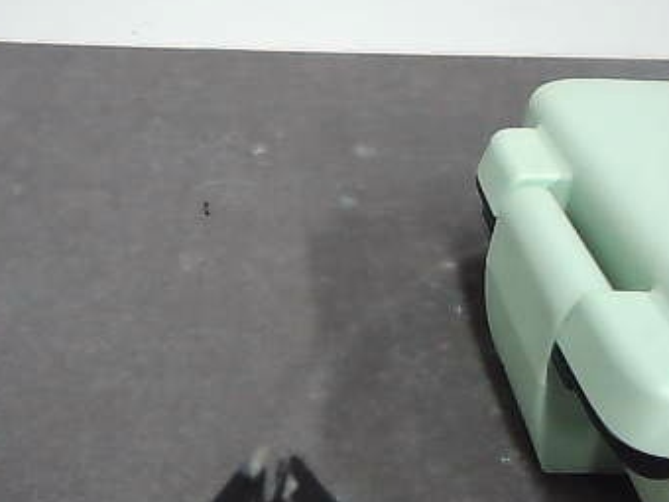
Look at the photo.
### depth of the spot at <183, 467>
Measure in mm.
300

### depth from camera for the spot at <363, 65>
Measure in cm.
69.2

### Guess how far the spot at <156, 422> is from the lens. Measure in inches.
12.6

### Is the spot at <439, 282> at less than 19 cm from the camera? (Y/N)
N.

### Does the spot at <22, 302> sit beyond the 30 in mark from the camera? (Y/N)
N.

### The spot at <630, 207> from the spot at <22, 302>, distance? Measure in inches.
9.7

